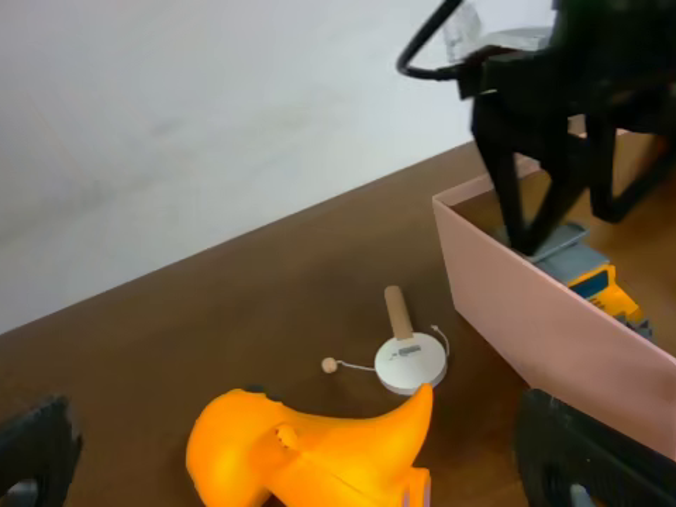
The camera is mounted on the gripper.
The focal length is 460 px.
Input: Please estimate the fingertips' distance from the box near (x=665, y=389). [cm] Answer in a sentence.
Output: The box sits 15.5 cm from the gripper's fingertips.
Input: How far off is the white disc from whoever took this picture (cm)? Answer in a sentence.
Output: The camera is separated from the white disc by 32.2 cm.
Input: Estimate how much forward motion is left before the fingertips draw even with the orange toy. [cm] Answer in a sentence.
Output: In the pointing direction, the distance still to close between the jaws and the orange toy is 8.0 cm.
Input: What is the vertical displacement of the orange toy from the gripper axis in the end effector's frame (cm)? Answer in a sentence.
Output: Seen from the wrist camera, the orange toy sits off the gripper axis vertically, at 11.2 cm down.
Input: How far is the white disc displaced sideways from the gripper fingers (cm)? Answer in a sentence.
Output: Measured sideways from the fingers, the position of the white disc is 8.0 cm to the right.
Input: how far left-right is the orange toy relative to the hand
[cm] Answer in a sentence.
Output: Compared with the fingertips, the orange toy sits off to the side by 1.5 cm to the right.
